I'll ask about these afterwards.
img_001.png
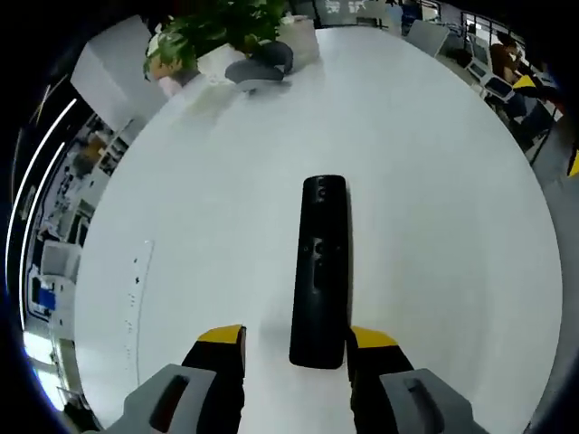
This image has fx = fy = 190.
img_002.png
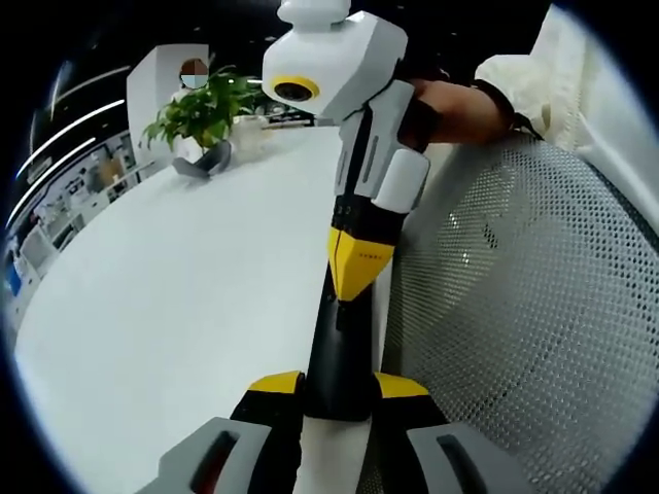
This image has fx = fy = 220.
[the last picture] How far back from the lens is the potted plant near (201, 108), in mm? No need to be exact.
Roughly 382 millimetres.
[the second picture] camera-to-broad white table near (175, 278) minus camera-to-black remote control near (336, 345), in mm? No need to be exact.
Roughly 67 millimetres.
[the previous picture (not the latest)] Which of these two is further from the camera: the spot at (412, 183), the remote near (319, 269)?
The spot at (412, 183).
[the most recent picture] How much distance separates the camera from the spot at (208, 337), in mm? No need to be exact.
Roughly 145 millimetres.
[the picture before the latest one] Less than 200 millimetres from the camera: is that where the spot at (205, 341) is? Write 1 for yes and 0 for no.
1
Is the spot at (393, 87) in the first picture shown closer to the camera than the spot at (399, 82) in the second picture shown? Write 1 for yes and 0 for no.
0
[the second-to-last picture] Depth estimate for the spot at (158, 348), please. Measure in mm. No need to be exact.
Roughly 153 millimetres.
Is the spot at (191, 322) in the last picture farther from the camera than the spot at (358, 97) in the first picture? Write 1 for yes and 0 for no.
0
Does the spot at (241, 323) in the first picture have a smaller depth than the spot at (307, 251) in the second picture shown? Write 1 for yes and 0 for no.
1
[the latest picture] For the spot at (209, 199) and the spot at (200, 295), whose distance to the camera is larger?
The spot at (209, 199).
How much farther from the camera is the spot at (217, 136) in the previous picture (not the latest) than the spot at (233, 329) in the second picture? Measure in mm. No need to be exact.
116 millimetres.
